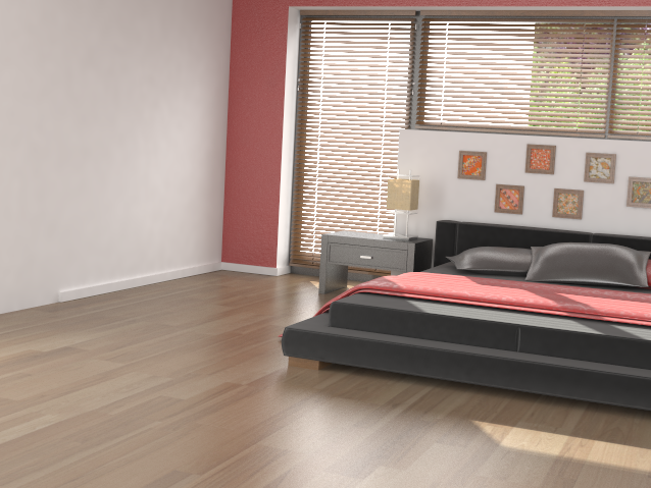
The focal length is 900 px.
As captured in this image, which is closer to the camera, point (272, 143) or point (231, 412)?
point (231, 412)

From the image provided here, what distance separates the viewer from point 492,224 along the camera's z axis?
6185mm

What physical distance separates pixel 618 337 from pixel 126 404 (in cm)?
206

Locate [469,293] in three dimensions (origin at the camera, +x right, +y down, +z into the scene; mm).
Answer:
(721, 249, 4483)

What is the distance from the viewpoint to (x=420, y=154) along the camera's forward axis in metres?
6.52

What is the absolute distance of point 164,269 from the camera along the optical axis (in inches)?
263

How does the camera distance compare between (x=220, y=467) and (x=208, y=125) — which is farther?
(x=208, y=125)

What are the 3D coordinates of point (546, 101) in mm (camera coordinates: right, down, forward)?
(1599, -1035, 6443)

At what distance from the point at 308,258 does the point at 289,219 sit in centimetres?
35

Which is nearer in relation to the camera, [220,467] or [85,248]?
[220,467]

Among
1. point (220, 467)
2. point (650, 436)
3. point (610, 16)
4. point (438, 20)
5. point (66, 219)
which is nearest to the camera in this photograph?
point (220, 467)

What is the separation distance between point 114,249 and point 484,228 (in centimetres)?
249

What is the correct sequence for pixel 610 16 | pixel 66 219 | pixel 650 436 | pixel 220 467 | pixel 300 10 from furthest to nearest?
1. pixel 300 10
2. pixel 610 16
3. pixel 66 219
4. pixel 650 436
5. pixel 220 467

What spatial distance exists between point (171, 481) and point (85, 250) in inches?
129

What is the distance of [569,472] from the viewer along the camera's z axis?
3.04 meters

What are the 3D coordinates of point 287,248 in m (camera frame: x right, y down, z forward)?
(-0.30, 0.03, 7.34)

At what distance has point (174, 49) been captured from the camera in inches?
257

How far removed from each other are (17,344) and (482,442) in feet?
7.93

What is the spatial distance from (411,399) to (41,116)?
2.91 meters

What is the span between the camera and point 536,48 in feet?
21.0

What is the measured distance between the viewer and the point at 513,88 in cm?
648

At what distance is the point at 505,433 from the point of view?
3435 millimetres

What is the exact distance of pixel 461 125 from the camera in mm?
6651
